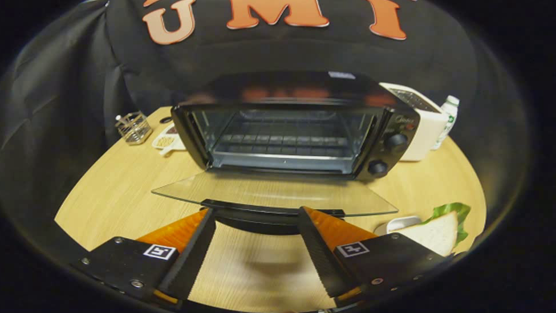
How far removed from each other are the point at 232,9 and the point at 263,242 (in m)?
0.736

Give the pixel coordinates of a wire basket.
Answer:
(133, 127)

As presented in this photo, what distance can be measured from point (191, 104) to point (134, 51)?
0.813m

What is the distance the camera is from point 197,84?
0.703 metres

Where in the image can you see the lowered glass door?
(274, 194)

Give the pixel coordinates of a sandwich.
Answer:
(437, 231)

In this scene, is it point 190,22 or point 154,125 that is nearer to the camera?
point 190,22

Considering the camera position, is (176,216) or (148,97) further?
(148,97)

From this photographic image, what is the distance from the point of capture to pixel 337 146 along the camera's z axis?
381mm

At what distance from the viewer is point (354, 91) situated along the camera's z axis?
0.874 feet

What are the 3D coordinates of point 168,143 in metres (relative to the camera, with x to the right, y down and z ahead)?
(-0.336, -0.042, 0.506)

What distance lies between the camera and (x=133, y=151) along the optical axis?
500 mm

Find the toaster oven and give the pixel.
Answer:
(297, 129)

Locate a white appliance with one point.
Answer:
(422,129)

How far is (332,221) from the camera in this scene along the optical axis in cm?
11.9

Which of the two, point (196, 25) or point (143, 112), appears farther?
point (143, 112)

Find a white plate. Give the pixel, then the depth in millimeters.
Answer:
[400, 223], 257 millimeters

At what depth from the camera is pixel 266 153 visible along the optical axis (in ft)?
1.260

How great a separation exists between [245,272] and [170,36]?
2.950 feet

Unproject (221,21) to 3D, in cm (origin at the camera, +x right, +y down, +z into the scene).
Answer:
(-17.7, -53.2, 45.9)

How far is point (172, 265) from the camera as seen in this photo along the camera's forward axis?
0.202ft

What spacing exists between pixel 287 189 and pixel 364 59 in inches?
21.81

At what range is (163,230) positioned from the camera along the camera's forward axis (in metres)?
0.096
